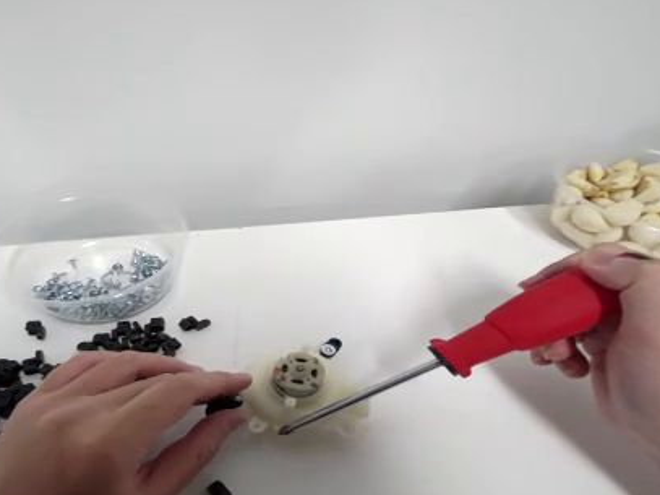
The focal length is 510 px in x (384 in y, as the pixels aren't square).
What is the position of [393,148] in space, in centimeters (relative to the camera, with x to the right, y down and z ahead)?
(5.7, -12.4, 49.8)

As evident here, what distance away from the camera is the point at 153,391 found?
0.740ft

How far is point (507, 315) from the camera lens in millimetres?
279

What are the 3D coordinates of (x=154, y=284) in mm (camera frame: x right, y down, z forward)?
(-128, 37, 356)

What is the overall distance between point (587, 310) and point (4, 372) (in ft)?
1.087

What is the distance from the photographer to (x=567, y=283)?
278 millimetres

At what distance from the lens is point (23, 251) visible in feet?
1.246

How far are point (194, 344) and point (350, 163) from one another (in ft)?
0.889

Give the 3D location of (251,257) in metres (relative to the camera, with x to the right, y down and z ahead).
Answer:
(-0.062, 0.011, 0.395)

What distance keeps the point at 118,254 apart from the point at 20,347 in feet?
0.380

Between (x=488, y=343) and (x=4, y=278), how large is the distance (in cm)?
34.0

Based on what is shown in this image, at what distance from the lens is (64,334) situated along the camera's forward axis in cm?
32.8

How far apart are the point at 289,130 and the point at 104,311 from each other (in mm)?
257

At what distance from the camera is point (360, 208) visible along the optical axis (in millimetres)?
532

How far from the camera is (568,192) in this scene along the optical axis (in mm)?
441

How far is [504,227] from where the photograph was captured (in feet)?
1.516

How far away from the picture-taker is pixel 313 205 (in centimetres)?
51.2
